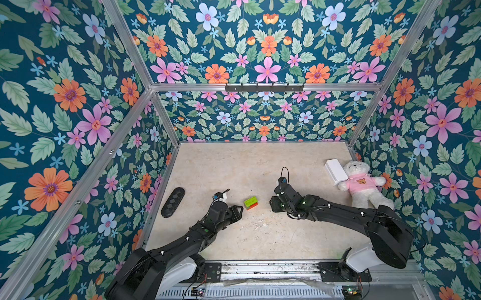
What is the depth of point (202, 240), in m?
0.60
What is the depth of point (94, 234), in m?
0.66
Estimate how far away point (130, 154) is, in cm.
83.3
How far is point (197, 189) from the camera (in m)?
1.01
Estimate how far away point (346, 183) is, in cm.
95.6
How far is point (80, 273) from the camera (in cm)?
59.7
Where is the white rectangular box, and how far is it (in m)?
(335, 169), 1.034 m
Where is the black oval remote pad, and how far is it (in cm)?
(177, 194), 95.1 cm
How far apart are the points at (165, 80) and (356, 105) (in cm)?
104.8
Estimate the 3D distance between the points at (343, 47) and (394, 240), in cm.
79.2
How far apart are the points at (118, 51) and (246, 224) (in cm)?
92.8
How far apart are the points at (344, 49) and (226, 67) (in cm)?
54.2
